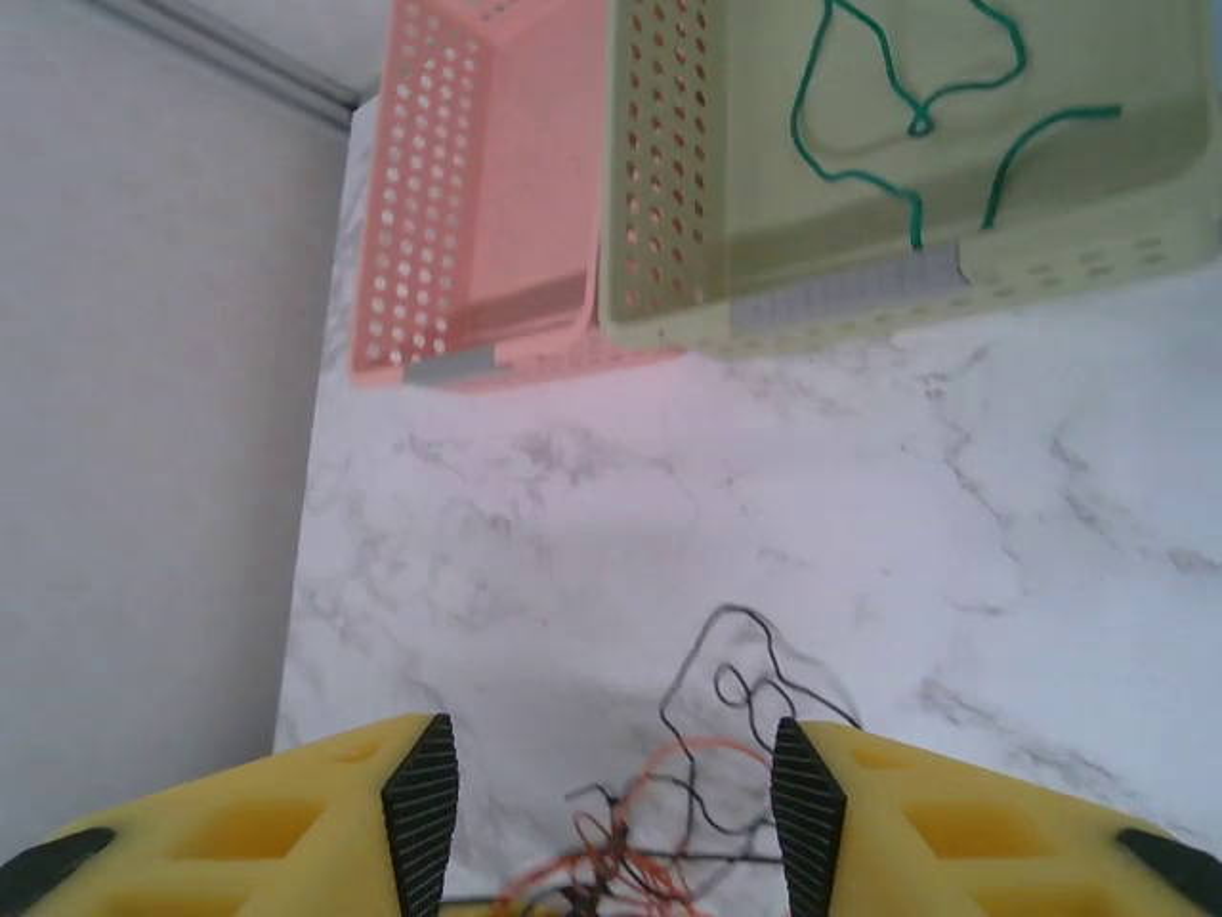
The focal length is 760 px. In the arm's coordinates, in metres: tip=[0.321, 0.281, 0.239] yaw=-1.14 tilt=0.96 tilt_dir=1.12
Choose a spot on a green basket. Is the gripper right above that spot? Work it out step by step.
Green basket: at (739, 256)
Going straight down, the gripper lands at: (1067, 679)
Offset right in the picture ≈ -0.117 m
Offset up in the picture ≈ 0.197 m
Picture right, in the arm's axes = (cos(yaw), sin(yaw)) = (cos(-1.14), sin(-1.14)) = (0.418, -0.909)
Picture up, in the arm's axes = (-sin(yaw), cos(yaw)) = (0.909, 0.418)
Move = offset right * picture right + offset up * picture up = -0.117 * (0.418, -0.909) + 0.197 * (0.909, 0.418) = (0.130, 0.189) m
Goal = tip + move = (0.321, 0.281) + (0.130, 0.189) = (0.451, 0.470) m
Distance to move = sqrt(0.130^2 + 0.189^2) = 0.229 m
Lined up (within 0.02 m)? 0.229 >= 0.02, so no
